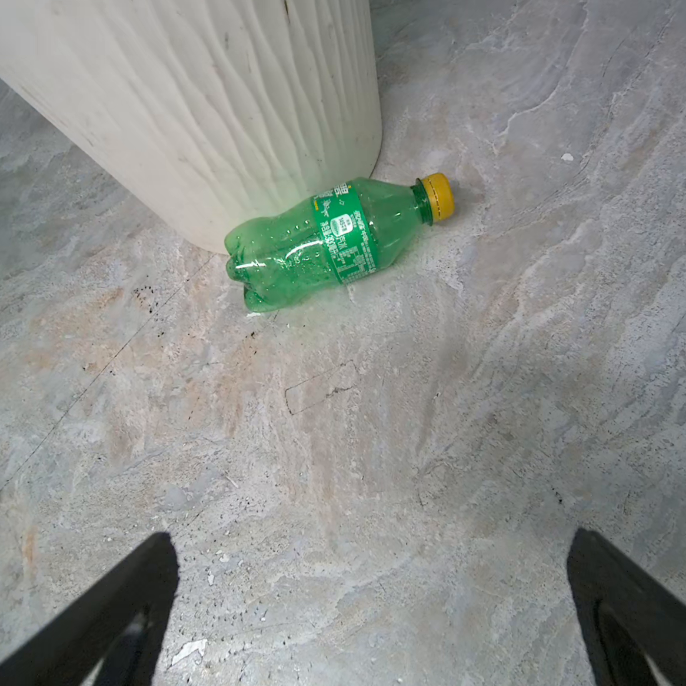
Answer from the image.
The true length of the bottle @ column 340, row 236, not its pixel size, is 15.8 centimetres.
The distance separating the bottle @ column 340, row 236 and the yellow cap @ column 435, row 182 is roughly 7.5 centimetres.
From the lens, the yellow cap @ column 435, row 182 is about 27.1 centimetres away.
